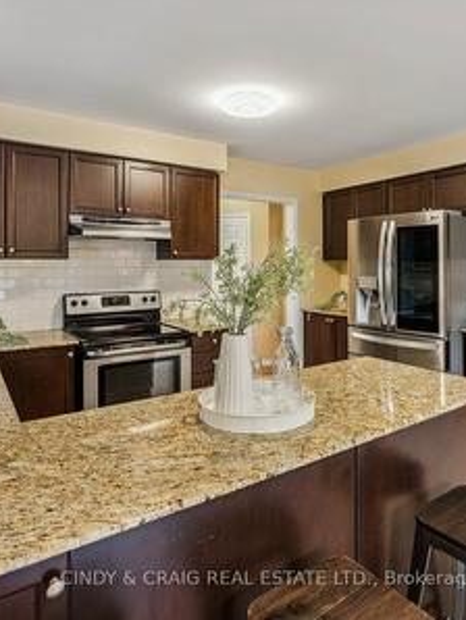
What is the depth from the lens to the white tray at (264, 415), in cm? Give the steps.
Opposite edges: (198, 407), (315, 407)
Real size across the view ≈ 33.7 cm
Apparent size = 315 - 198 = 117 px
Focal length ≈ 480 px
Distance from the camera = focal length · real size / apparent size = 480 · 33.7 / 117 = 138.3 cm
